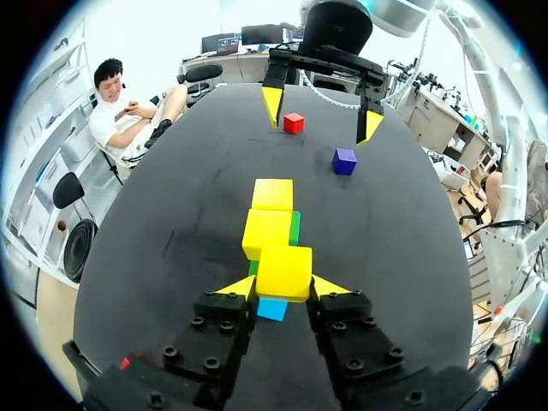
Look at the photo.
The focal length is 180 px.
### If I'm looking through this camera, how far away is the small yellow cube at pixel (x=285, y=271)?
About 0.098 m.

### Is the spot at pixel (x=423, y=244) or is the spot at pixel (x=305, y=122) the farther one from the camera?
The spot at pixel (x=305, y=122).

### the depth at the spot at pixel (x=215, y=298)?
About 0.074 m.

